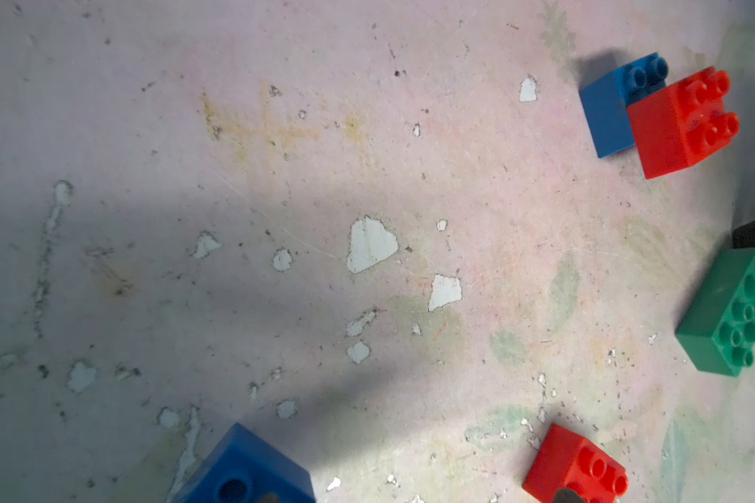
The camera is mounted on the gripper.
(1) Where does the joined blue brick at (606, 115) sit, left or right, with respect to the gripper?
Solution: Right
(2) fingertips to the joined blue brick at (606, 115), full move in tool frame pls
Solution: Right by 8.6 cm, then up by 8.1 cm, then forward by 11.6 cm
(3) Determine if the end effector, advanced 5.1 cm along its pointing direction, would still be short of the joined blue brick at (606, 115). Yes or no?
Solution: Yes
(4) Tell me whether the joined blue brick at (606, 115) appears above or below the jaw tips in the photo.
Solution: Above
